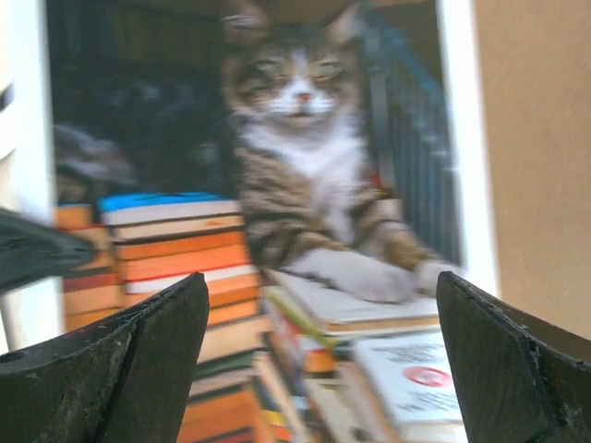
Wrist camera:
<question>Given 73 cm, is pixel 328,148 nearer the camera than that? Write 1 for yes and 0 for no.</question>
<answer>1</answer>
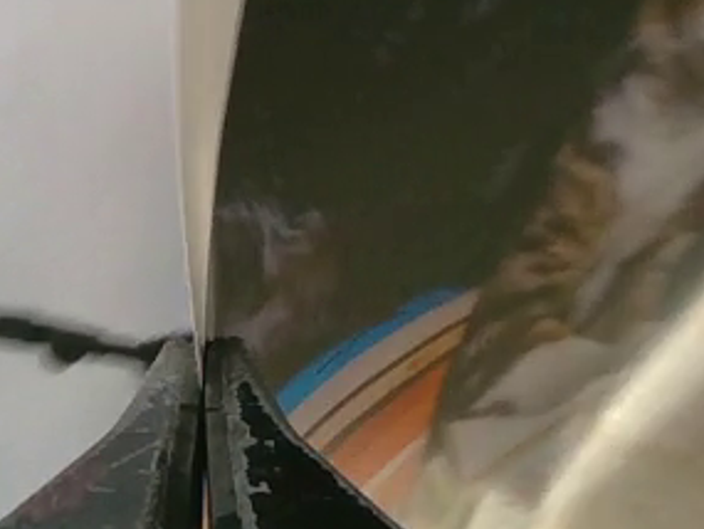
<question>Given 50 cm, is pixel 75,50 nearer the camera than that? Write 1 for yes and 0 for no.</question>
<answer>0</answer>
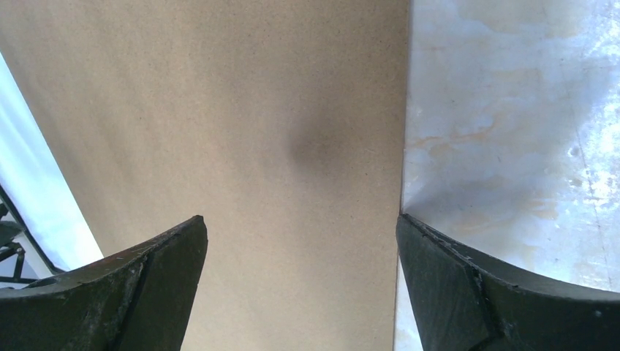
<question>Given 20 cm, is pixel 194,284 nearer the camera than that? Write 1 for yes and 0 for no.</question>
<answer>1</answer>
